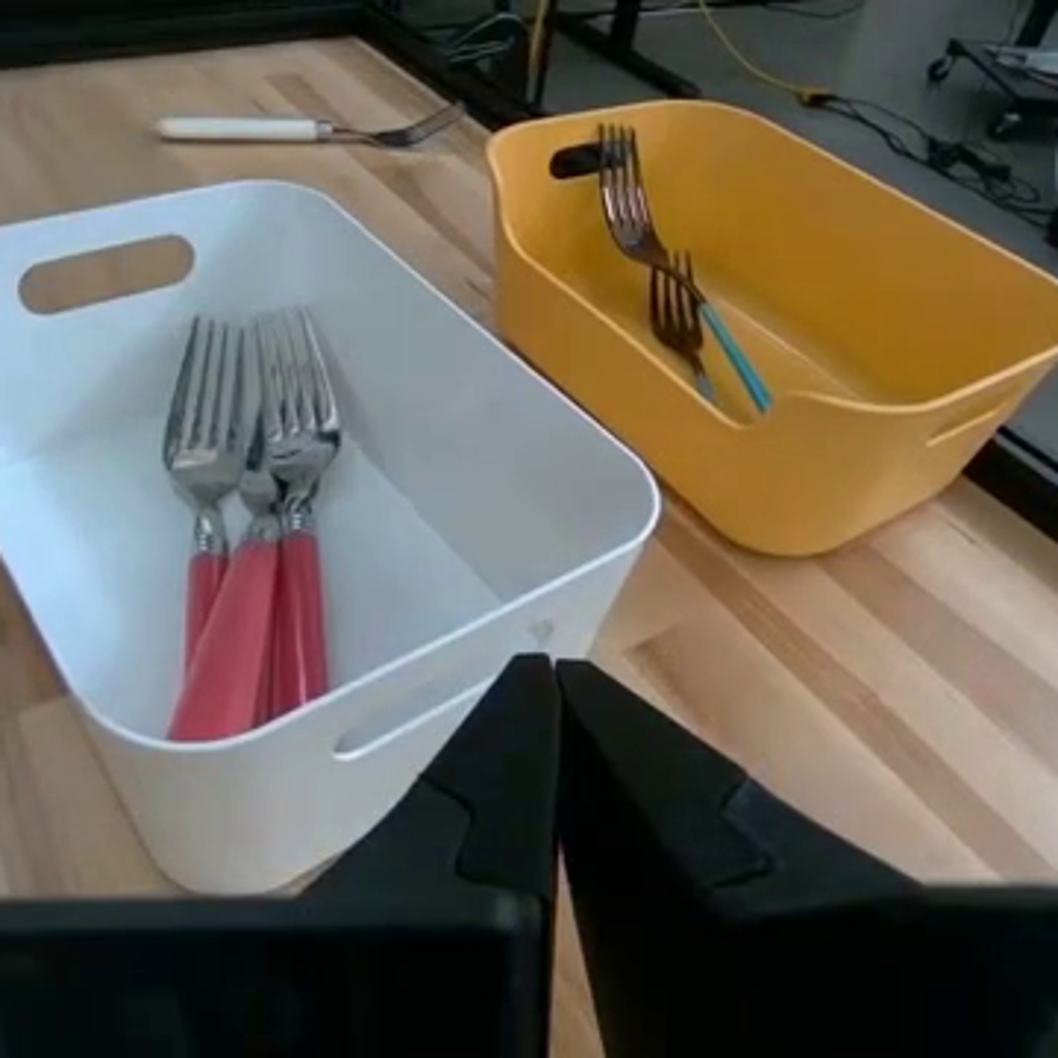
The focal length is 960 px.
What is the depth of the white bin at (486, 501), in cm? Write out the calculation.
Physical size ≈ 16.1 cm
Edges: (26, 601), (510, 354)
Size in pixels = √((510 - 26)² + (601 - 354)²) = 543 px
Depth = focal length × physical size / size in pixels = 960 × 16.1 / 543 = 28.5 cm
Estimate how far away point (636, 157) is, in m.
0.420
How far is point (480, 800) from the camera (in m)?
0.069
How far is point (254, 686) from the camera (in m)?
0.234
